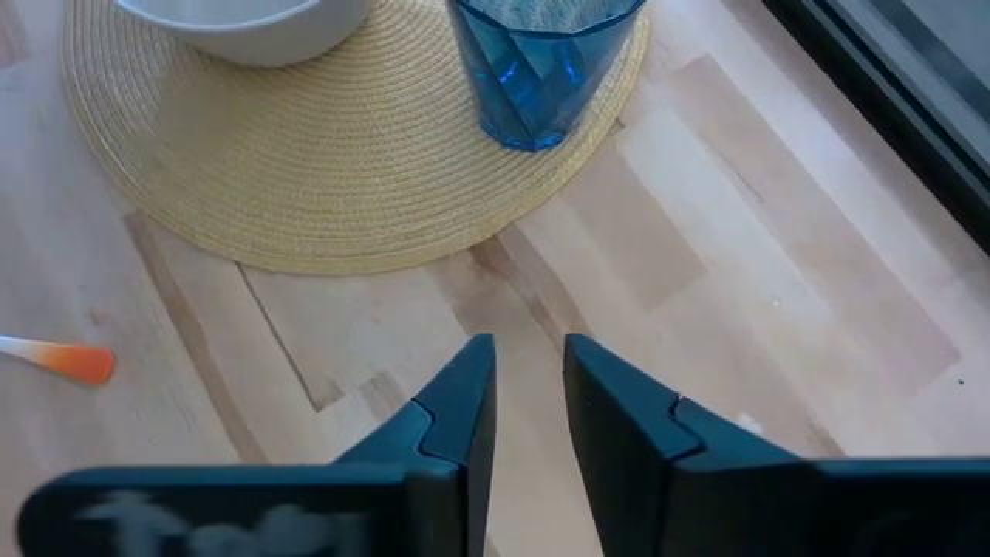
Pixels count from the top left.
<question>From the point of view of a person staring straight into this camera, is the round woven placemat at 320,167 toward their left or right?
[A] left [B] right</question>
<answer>B</answer>
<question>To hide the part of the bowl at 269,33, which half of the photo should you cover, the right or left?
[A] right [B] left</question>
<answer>B</answer>
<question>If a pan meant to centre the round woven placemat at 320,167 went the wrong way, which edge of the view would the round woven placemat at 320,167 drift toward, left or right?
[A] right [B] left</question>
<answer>B</answer>
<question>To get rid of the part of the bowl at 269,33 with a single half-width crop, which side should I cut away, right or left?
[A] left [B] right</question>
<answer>A</answer>
